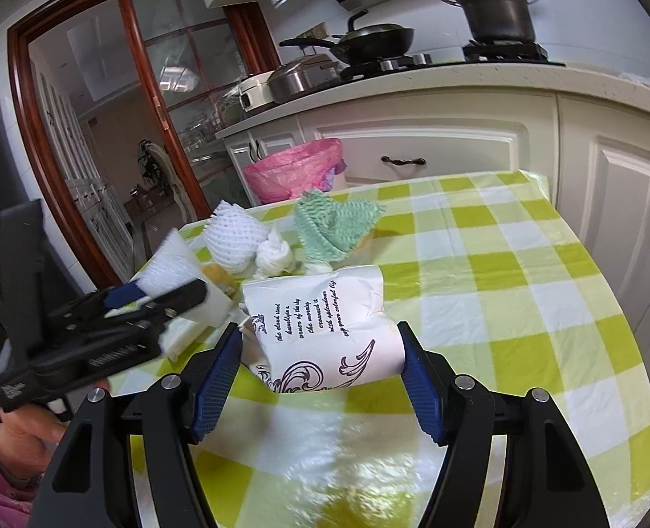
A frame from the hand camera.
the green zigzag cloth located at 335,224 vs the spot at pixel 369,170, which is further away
the spot at pixel 369,170

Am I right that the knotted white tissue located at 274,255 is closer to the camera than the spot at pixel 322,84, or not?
yes

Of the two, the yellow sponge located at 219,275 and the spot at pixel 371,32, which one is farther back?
the spot at pixel 371,32

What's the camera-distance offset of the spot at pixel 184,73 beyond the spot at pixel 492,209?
approx. 34.2in

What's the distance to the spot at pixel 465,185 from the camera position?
approx. 15.8in

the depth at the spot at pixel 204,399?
approx. 2.9in

